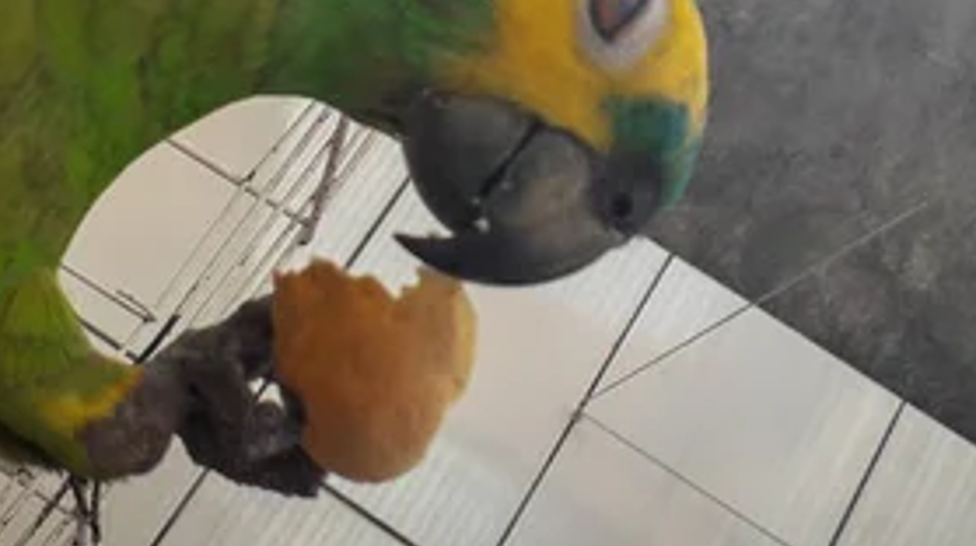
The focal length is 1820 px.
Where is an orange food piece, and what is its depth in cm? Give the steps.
Location: (372, 365)
Endpoints: (341, 267), (397, 474)
Size in the image = √((397 - 341)² + (474 - 267)²) = 214 px
Real size ≈ 3.3 cm
Depth = focal length × real size / size in the image = 1820 × 3.3 / 214 = 28.1 cm
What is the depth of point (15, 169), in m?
0.243
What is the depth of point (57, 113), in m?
0.247
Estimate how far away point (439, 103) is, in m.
0.260
